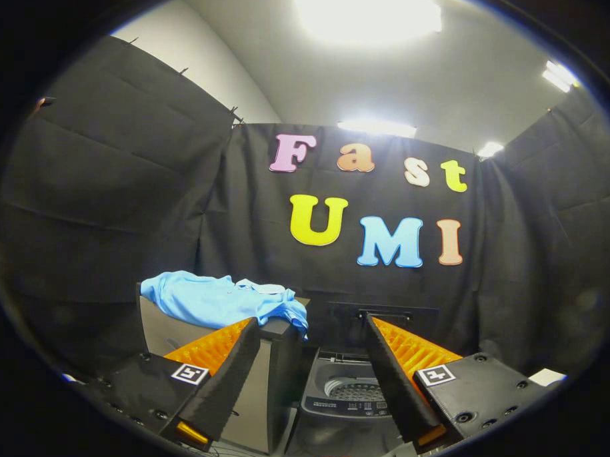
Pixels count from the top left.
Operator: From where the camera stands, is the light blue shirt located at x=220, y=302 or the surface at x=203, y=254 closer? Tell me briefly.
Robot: That's the light blue shirt located at x=220, y=302.
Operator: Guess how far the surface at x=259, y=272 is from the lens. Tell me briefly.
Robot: Somewhere near 1.09 m.
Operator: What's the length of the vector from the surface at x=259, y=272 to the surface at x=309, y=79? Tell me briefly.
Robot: About 2.08 m apart.
